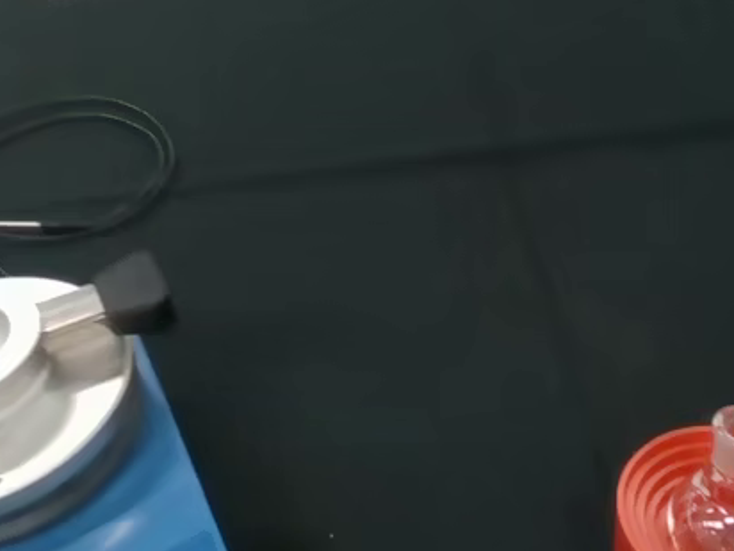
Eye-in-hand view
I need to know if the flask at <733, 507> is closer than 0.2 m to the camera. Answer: no
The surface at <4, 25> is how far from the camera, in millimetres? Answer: 936 mm
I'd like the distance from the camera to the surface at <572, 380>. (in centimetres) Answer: 60.2 cm
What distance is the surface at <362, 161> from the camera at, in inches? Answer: 30.1 in
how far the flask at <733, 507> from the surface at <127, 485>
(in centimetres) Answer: 26.6 cm
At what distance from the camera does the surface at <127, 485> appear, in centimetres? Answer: 49.7 cm
